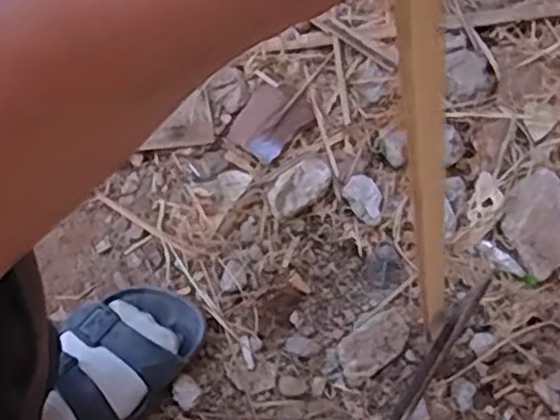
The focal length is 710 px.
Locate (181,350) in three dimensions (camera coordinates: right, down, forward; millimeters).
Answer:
(-94, 134, 680)

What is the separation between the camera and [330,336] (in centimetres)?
72.0

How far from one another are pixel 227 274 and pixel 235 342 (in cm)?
6.7

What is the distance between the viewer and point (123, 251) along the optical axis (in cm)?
73.3

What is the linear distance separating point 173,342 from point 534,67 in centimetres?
48.9

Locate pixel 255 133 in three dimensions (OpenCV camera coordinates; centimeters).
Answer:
(-2.7, -8.1, 75.4)

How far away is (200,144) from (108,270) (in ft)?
0.527

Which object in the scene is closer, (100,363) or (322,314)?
(100,363)

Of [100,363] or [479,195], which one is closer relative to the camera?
[100,363]

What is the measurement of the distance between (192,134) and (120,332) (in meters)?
0.218

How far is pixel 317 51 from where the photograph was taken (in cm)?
79.2

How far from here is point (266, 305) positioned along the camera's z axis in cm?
71.1

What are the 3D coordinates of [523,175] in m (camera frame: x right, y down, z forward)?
(0.251, -0.036, 0.744)

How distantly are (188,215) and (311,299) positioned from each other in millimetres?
155

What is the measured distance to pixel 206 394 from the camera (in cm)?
68.0

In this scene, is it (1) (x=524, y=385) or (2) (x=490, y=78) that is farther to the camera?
(2) (x=490, y=78)

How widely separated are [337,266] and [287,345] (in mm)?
107

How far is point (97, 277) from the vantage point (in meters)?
0.728

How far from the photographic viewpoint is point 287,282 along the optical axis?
0.734 meters

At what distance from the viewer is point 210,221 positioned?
72.2cm

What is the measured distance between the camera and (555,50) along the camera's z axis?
79.4 cm
